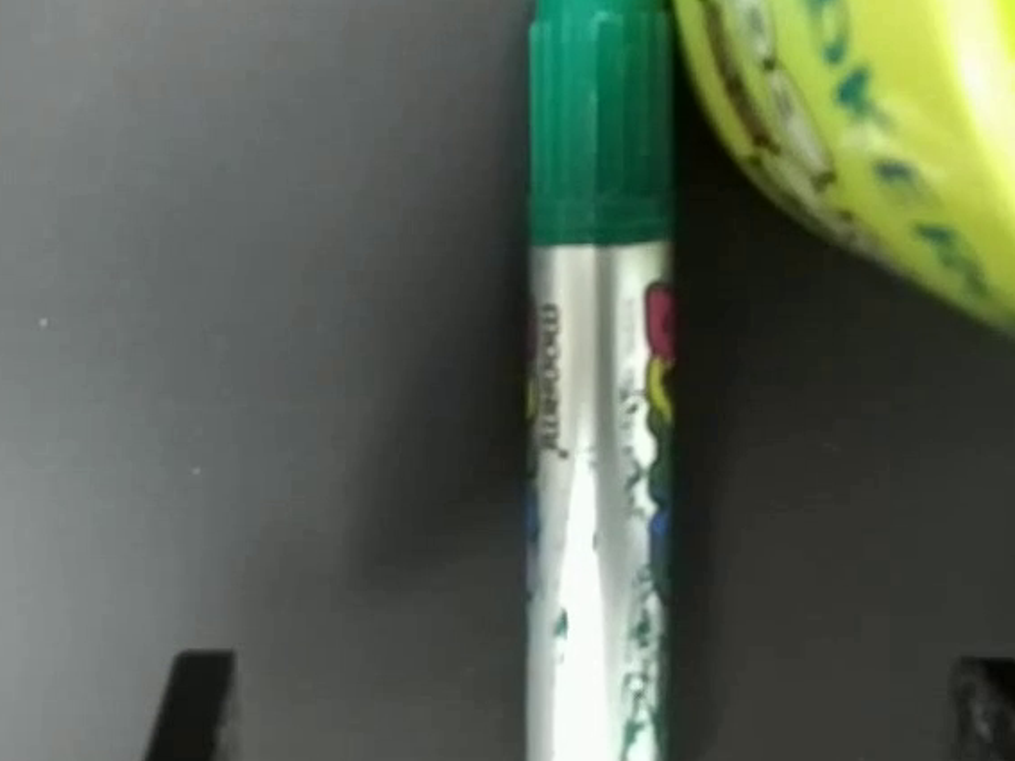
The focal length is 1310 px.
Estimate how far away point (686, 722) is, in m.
0.194
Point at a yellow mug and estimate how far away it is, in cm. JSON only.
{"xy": [847, 131], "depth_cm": 9.6}
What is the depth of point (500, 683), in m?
0.194
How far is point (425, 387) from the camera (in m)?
0.178
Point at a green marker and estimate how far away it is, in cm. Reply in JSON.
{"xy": [595, 436], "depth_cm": 16.0}
